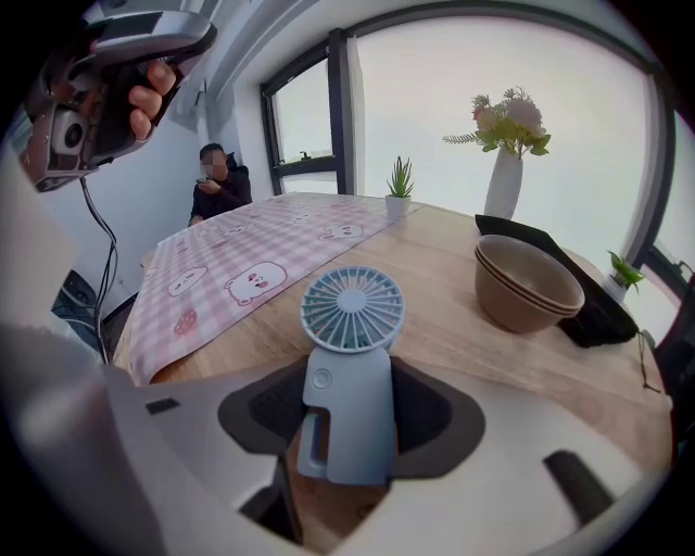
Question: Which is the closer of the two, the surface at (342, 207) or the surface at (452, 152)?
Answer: surface at (342, 207)

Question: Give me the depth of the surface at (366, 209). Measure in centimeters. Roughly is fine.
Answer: 45

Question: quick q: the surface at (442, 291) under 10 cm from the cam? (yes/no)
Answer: No

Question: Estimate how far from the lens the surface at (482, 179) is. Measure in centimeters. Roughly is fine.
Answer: 58

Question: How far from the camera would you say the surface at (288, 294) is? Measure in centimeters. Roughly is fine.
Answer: 18

